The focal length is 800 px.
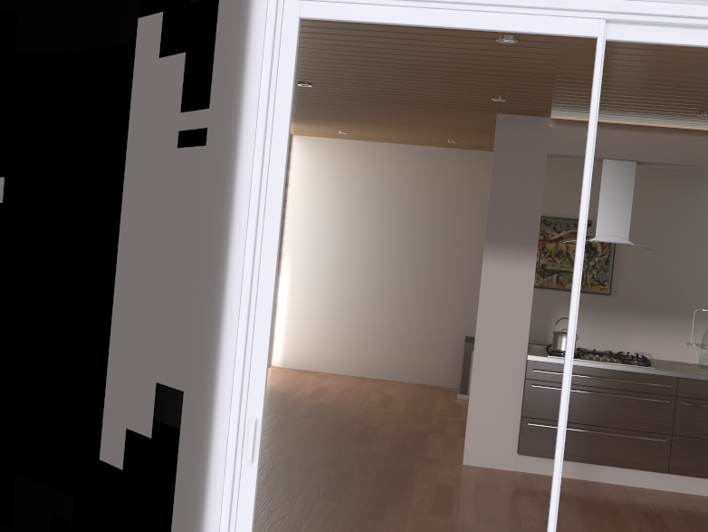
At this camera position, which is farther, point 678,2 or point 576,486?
point 576,486

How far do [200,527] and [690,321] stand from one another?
7174 millimetres

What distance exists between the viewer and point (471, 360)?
856 cm

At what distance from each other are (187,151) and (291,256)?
6.52m

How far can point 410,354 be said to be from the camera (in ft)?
30.1

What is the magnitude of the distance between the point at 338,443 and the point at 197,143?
410 cm

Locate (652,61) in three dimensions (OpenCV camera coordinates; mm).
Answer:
(1454, -997, 3838)

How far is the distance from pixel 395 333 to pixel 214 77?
661cm

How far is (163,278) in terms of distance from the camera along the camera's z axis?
2.88 m

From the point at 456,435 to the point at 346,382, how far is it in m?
2.13

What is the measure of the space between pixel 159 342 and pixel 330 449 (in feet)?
11.9

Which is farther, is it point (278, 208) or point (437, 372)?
point (437, 372)

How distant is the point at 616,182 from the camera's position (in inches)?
236

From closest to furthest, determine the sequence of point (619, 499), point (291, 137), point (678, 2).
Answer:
point (678, 2), point (619, 499), point (291, 137)

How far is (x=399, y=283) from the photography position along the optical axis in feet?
30.1

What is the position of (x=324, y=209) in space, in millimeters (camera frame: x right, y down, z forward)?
(-339, -649, 9268)

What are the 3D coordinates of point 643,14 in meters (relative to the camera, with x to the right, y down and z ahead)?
(0.96, -0.83, 2.60)

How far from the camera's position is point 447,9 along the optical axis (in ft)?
8.89

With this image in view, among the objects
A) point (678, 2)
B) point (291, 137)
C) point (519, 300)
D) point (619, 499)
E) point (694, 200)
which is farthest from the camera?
point (291, 137)

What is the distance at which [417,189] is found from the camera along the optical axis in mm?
9094

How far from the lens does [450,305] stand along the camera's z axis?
358 inches

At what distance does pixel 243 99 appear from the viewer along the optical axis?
281 centimetres

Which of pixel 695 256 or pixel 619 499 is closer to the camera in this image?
pixel 619 499
